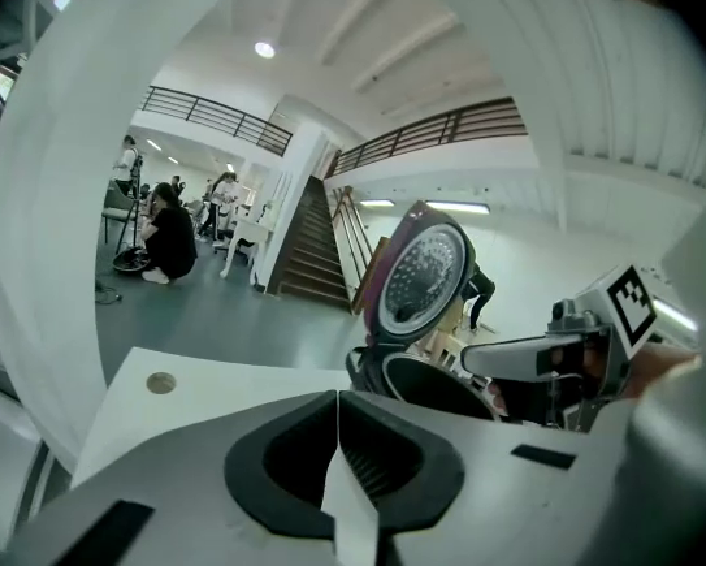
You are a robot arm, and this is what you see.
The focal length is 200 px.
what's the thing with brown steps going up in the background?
it's a staircase with a railing.
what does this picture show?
a gripper's view over a white table in a big indoor space, with an appliance with a raised lid, a second device with a black and white marker on it, and a staircase and people in the background.
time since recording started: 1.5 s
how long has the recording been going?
it's been going for 1.5 seconds.
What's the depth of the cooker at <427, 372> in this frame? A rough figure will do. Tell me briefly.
From the viewpoint of this photo, the cooker at <427, 372> is 37 cm away.
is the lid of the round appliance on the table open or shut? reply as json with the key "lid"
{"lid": "open"}
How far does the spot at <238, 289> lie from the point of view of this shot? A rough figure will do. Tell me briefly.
Relative to the camera, the spot at <238, 289> sits at a depth of 205 cm.
